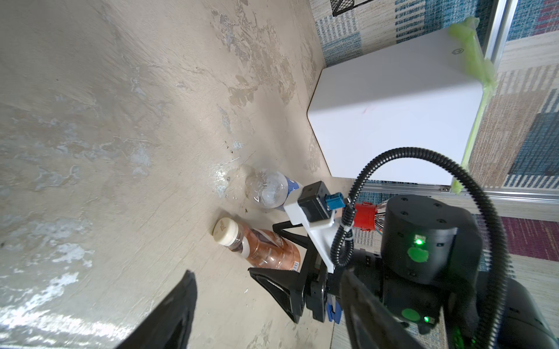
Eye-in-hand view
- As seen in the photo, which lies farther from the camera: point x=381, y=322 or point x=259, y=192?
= point x=259, y=192
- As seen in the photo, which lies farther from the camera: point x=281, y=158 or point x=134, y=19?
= point x=281, y=158
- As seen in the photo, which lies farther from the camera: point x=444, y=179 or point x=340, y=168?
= point x=340, y=168
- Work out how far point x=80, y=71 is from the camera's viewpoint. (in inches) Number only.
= 6.2
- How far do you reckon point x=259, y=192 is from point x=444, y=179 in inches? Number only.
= 18.6
